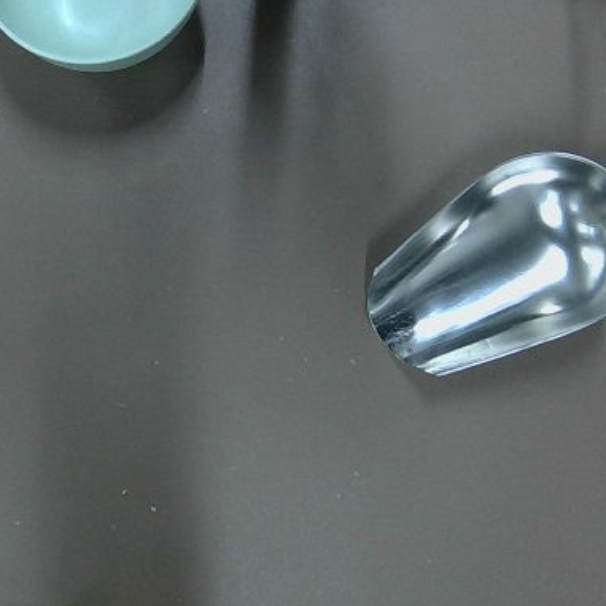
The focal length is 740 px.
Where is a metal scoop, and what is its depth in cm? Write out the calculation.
Position in the image: (535, 253)
Edge pixels: (516, 160), (573, 332)
Apparent size = √((573 - 516)² + (332 - 160)²) = 181 px
True size ≈ 9.8 cm
Distance = focal length · true size / apparent size = 740 · 9.8 / 181 = 40.1 cm
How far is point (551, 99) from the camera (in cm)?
44.4
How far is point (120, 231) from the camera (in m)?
0.445
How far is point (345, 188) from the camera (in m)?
0.442
